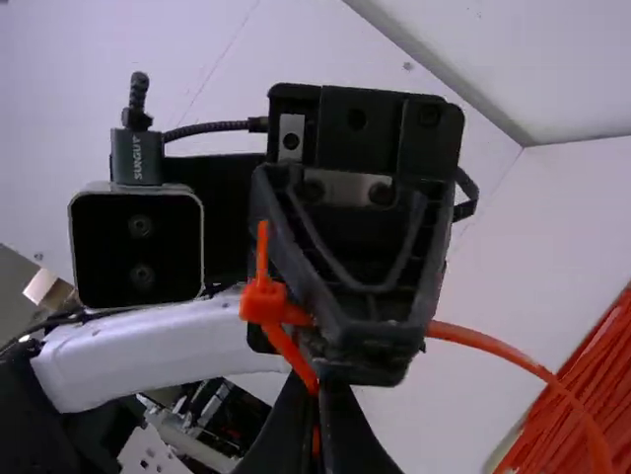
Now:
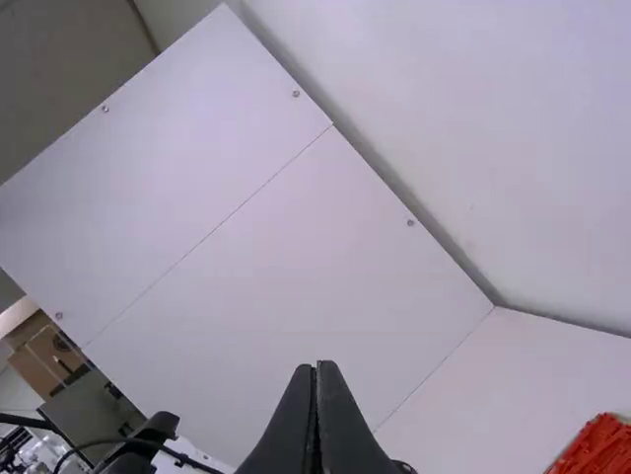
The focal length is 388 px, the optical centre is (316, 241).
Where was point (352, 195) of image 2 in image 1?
[329, 46]
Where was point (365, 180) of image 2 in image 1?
[341, 23]
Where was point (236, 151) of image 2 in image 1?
[176, 21]
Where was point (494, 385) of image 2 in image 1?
[533, 230]
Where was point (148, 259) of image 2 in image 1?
hidden
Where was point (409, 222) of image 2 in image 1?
[406, 65]
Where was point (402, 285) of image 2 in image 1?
hidden
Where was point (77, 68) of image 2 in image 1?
out of view
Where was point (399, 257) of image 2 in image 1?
hidden
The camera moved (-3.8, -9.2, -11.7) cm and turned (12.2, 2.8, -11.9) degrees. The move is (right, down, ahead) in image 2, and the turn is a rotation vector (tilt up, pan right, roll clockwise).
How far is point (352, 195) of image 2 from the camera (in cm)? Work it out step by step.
Match in image 1: (329, 46)
Lens distortion: small
With the camera's turn undone = (329, 46) rotated by (-12.2, -2.8, 11.9) degrees = (338, 145)
Parallax in y = 145 - 195 = -50 px
Pixels from centre = 145 - 241 = -96 px
Depth = (focal length · move down - pixels from centre · move ahead) / parallax = (388 · (-9.2) - (-96) · (-11.7)) / (-50) = (-3569.6 - 1123.2) / (-50) = -4692.8 / (-50) = 93.9 cm
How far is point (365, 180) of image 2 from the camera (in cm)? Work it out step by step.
Match in image 1: (341, 23)
Lens distortion: small
With the camera's turn undone = (341, 23) rotated by (-12.2, -2.8, 11.9) degrees = (353, 128)
Parallax in y = 128 - 180 = -52 px
Pixels from centre = 128 - 241 = -113 px
Depth = (focal length · move down - pixels from centre · move ahead) / parallax = (388 · (-9.2) - (-113) · (-11.7)) / (-52) = (-3569.6 - 1322.1) / (-52) = -4891.7 / (-52) = 94.1 cm
